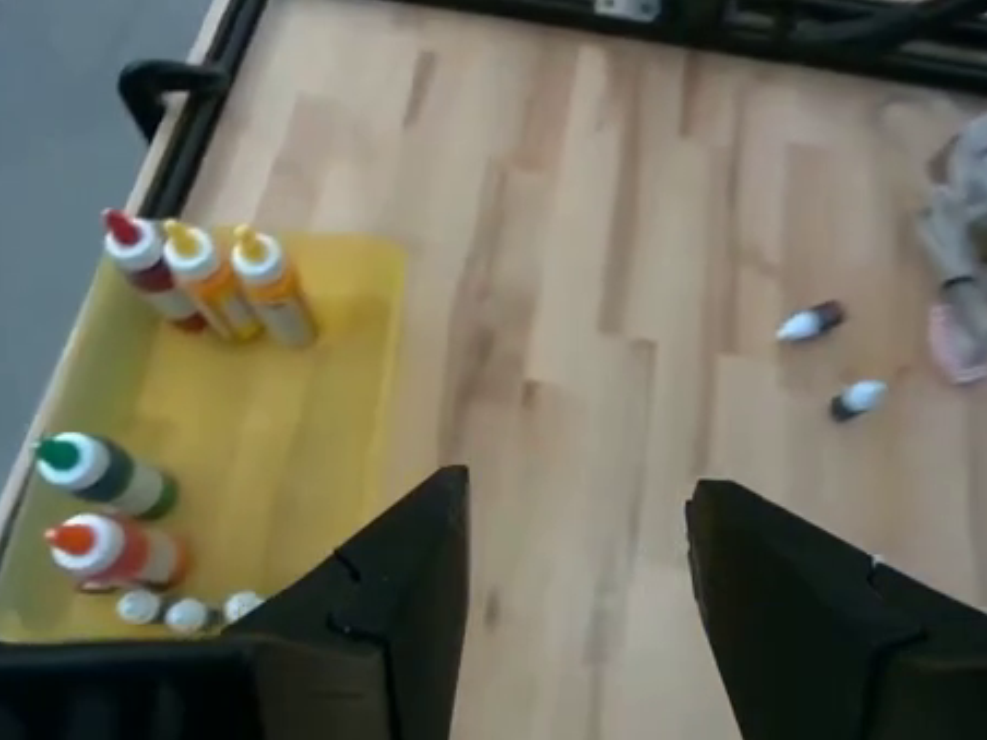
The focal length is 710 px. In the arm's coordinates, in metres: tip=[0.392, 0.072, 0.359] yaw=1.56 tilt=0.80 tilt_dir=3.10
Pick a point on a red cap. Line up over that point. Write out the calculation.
Red cap: at (121, 225)
Spot straight below the gripper: (525, 666)
Gap right in the picture ≈ -0.232 m
Gap up in the picture ≈ 0.221 m
Picture right, in the arm's axes = (cos(yaw), sin(yaw)) = (cos(1.56), sin(1.56)) = (0.011, 1.000)
Picture up, in the arm's axes = (-sin(yaw), cos(yaw)) = (-1.000, 0.011)
Move = gap right × picture right + gap up × picture up = -0.232 × (0.011, 1.000) + 0.221 × (-1.000, 0.011) = (-0.224, -0.230) m
Target = tip + move = (0.392, 0.072) + (-0.224, -0.230) = (0.168, -0.158) m
Distance to move = √((-0.224)² + (-0.230)²) = 0.321 m
Lined up before moving (within 0.02 m)? 0.321 ≥ 0.02, so no
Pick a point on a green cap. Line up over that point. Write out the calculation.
Green cap: at (60, 450)
Spot straight below the gripper: (525, 666)
Gap right in the picture ≈ -0.237 m
Gap up in the picture ≈ 0.091 m
Picture right, in the arm's axes = (cos(yaw), sin(yaw)) = (cos(1.56), sin(1.56)) = (0.011, 1.000)
Picture up, in the arm's axes = (-sin(yaw), cos(yaw)) = (-1.000, 0.011)
Move = gap right × picture right + gap up × picture up = -0.237 × (0.011, 1.000) + 0.091 × (-1.000, 0.011) = (-0.094, -0.236) m
Target = tip + move = (0.392, 0.072) + (-0.094, -0.236) = (0.298, -0.164) m
Distance to move = √((-0.094)² + (-0.236)²) = 0.254 m
Lined up before moving (within 0.02 m)? 0.254 ≥ 0.02, so no
